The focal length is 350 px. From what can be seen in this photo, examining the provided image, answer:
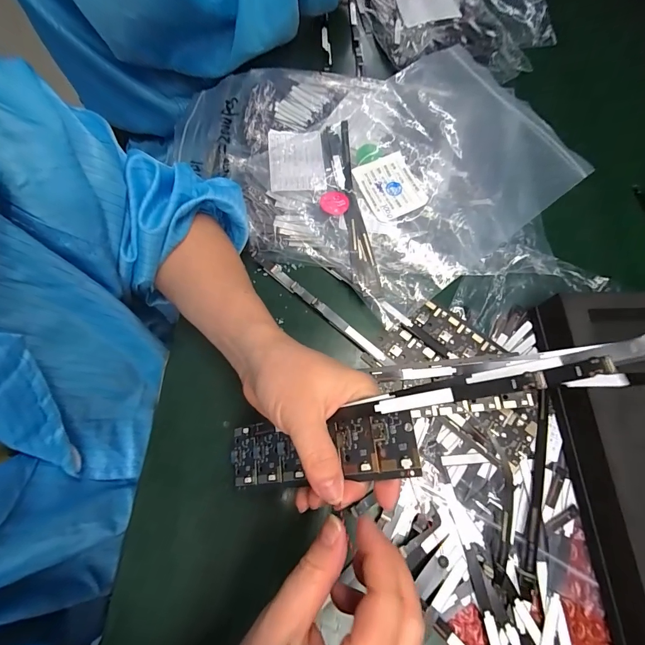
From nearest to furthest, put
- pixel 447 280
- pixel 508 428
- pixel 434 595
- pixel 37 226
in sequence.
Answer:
pixel 37 226 → pixel 434 595 → pixel 508 428 → pixel 447 280

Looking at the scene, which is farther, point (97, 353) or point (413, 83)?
point (413, 83)

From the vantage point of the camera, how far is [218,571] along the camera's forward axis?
0.727ft

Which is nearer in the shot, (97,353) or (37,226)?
(37,226)

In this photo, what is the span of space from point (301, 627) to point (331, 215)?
10.43 inches

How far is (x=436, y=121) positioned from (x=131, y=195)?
0.279 meters

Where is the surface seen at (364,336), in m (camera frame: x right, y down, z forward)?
(0.033, 0.011, 0.275)

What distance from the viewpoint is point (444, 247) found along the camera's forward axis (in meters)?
0.293

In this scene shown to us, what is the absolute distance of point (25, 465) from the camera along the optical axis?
0.611 feet

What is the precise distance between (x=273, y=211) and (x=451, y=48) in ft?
0.936

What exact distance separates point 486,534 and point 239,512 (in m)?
0.163

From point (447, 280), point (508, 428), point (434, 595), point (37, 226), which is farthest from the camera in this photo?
point (447, 280)

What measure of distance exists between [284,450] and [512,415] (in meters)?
0.167

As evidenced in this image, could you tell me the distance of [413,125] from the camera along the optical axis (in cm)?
32.8

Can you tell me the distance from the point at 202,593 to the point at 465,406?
8.36 inches

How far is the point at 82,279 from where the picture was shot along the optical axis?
0.194 m

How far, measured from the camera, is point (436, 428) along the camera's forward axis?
0.251 meters

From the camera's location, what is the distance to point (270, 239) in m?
0.296

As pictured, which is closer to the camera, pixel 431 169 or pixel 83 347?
pixel 83 347

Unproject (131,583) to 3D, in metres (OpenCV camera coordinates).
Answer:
(-0.120, 0.164, 0.218)

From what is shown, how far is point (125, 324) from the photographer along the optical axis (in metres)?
0.235

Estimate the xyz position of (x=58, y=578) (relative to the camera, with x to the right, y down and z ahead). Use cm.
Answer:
(-16.7, 16.3, 22.1)

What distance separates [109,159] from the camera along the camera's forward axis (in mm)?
199
